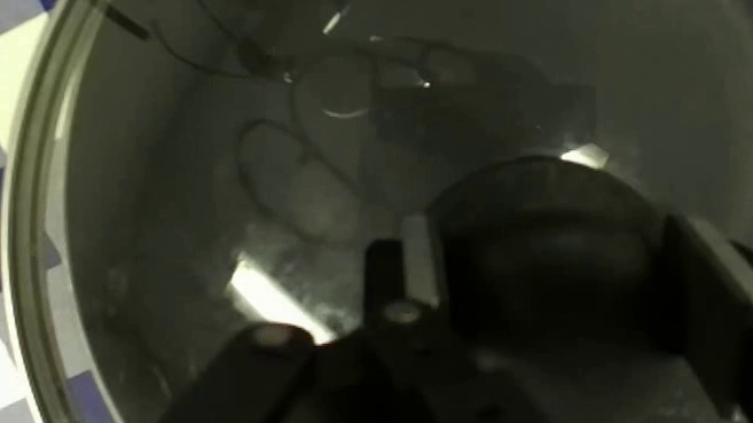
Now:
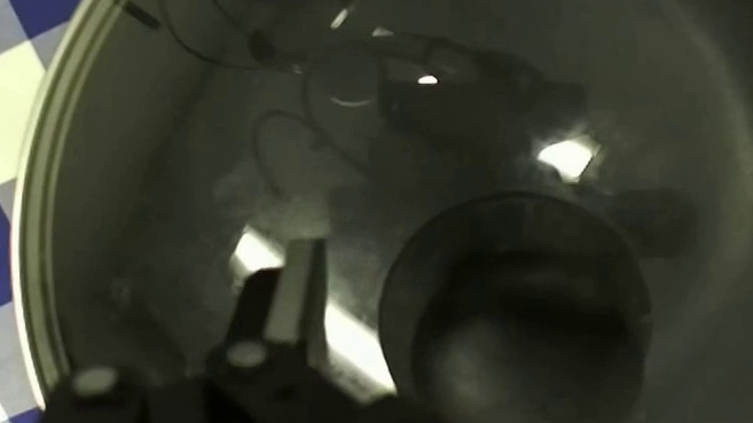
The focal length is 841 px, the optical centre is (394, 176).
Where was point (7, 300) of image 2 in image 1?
hidden
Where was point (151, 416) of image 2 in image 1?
on the gripper
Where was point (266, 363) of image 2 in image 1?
on the gripper
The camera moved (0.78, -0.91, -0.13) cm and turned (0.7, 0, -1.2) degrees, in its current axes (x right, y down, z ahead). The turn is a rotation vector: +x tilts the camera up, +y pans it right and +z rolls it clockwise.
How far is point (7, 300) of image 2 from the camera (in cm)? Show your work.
Match in image 1: hidden, so can't triangulate
Depth ≈ 33.3 cm
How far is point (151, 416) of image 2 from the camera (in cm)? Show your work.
Match in image 1: it moves with the camera, so can't triangulate
Depth ≈ 10.8 cm
